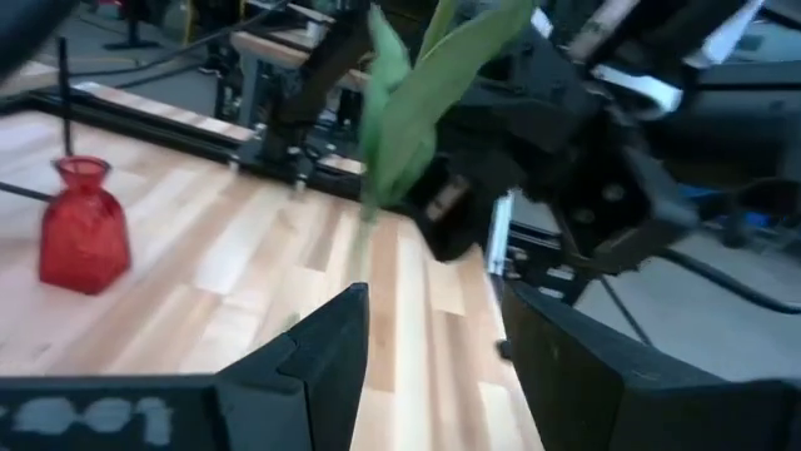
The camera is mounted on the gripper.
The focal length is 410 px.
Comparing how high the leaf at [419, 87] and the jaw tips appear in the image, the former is higher.
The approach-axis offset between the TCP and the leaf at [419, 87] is 52 millimeters.
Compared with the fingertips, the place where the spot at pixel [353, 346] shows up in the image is lower.
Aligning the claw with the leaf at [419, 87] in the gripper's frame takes 4 millimeters to the left and 54 millimeters up.
